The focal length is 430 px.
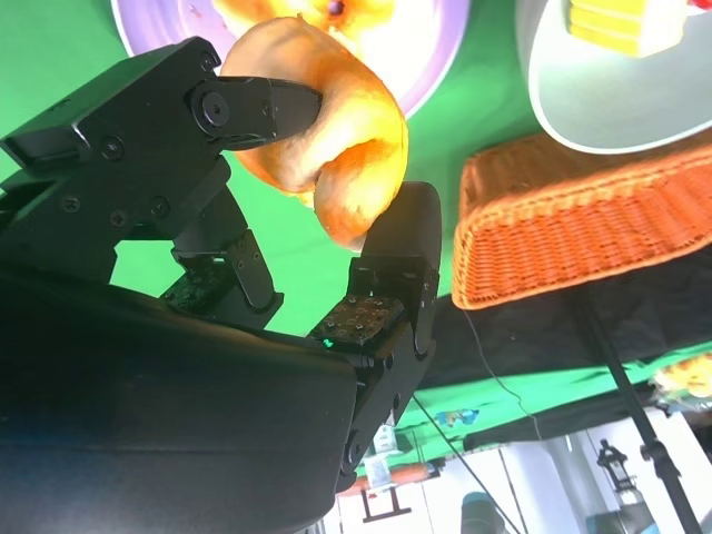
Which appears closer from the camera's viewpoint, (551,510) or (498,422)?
(498,422)

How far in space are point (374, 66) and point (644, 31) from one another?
6.12 inches

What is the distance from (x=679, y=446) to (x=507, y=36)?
192.0cm

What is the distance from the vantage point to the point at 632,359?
2.833 ft

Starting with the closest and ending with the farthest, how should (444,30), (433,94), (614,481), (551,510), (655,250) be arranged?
1. (444,30)
2. (433,94)
3. (655,250)
4. (614,481)
5. (551,510)

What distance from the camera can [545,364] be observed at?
0.880m

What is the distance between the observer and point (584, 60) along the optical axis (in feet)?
0.970

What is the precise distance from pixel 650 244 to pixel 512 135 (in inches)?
8.89

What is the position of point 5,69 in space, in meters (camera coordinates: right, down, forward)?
(-0.205, -0.113, 0.246)

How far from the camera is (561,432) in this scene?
1.261 metres

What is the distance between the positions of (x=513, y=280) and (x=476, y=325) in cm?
46.0

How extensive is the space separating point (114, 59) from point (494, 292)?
1.307 ft

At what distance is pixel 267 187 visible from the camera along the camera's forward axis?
0.366m

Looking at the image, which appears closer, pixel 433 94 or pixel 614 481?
pixel 433 94

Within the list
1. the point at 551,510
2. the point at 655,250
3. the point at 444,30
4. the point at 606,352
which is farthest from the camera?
the point at 551,510

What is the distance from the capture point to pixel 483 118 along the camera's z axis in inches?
13.98

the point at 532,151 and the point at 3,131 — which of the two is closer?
the point at 3,131

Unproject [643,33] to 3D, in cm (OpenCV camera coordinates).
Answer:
(15.4, -12.8, 23.4)

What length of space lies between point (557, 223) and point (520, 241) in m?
0.048

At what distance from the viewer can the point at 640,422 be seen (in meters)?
0.785

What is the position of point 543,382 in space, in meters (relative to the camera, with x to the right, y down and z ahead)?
(0.375, 0.241, 0.891)

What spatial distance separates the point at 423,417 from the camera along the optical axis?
932 millimetres

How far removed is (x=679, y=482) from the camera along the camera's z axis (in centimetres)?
73.1
